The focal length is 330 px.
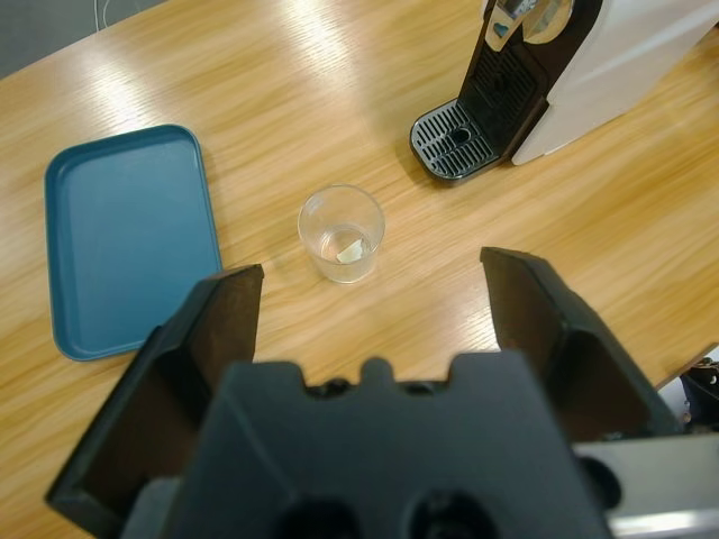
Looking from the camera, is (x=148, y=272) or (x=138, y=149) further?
(x=138, y=149)

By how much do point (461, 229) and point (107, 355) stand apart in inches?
14.95

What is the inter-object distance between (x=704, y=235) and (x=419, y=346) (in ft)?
1.138

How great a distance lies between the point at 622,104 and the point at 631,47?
13.8 cm

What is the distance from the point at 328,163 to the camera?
375 mm

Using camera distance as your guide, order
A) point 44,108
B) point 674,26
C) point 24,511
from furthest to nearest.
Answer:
point 44,108, point 24,511, point 674,26

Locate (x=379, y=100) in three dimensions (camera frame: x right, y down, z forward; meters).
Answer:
(0.014, -0.224, 0.392)

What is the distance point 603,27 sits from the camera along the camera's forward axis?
20.3cm

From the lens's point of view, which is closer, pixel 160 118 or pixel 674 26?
pixel 674 26

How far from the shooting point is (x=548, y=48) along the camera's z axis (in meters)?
0.240

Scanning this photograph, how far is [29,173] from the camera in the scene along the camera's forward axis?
1.201 feet

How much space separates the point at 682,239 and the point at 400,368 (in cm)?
34.4

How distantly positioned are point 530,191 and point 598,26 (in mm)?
181

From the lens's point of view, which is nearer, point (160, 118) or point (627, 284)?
point (627, 284)

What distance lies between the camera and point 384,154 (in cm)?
37.8

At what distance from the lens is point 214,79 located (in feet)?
1.291

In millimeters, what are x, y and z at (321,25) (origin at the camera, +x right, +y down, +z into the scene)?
(-56, -330, 411)

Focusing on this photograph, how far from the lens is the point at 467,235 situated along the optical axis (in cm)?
36.1

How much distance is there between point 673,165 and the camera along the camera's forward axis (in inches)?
14.99

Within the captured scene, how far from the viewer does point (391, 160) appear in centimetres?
37.7

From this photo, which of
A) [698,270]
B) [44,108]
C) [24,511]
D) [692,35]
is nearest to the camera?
[692,35]

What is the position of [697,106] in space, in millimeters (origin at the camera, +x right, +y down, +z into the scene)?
(411, -231, 398)

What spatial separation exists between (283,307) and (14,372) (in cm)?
27.7
